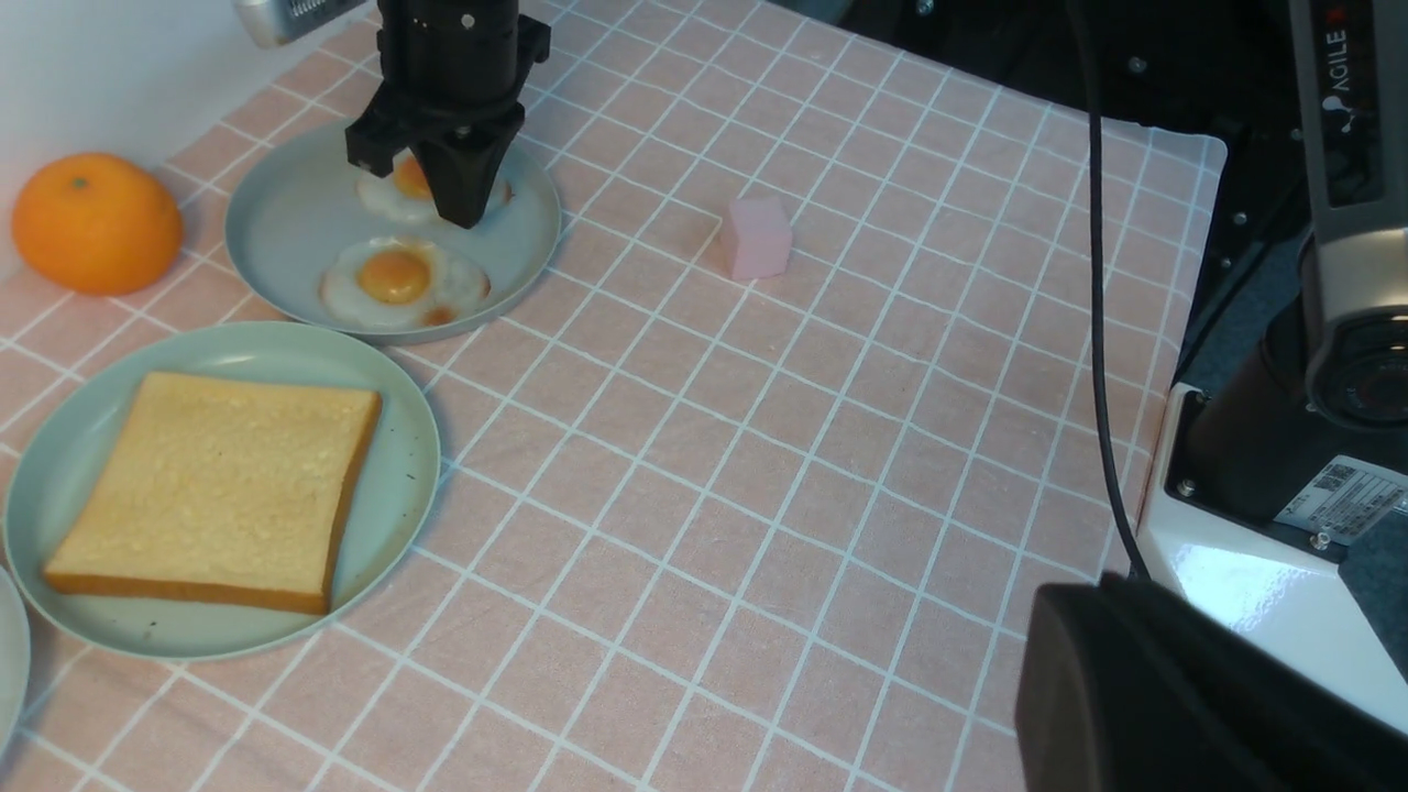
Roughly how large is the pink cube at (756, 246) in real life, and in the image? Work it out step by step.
Real size ≈ 5.2 cm
Endpoints: (752, 198), (760, 277)
Size in pixels = √((760 − 752)² + (277 − 198)²) = 79 px
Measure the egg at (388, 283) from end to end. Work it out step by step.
Real size ≈ 9.7 cm
Endpoints: (319, 288), (488, 277)
Size in pixels = √((488 − 319)² + (288 − 277)²) = 169 px
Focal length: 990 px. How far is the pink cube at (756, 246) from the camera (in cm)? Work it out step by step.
Distance = focal length × real size ÷ size in pixels = 990 × 5.2 ÷ 79 = 65.2 cm
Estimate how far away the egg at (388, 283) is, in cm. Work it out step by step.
Distance = focal length × real size ÷ size in pixels = 990 × 9.7 ÷ 169 = 56.8 cm
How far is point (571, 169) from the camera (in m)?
0.687
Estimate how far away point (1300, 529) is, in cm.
51.5
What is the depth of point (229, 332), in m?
0.534
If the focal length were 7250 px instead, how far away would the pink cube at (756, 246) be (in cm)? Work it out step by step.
Distance = focal length × real size ÷ size in pixels = 7250 × 5.2 ÷ 79 = 477.2 cm
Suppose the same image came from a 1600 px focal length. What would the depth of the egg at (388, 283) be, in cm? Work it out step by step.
Distance = focal length × real size ÷ size in pixels = 1600 × 9.7 ÷ 169 = 91.8 cm
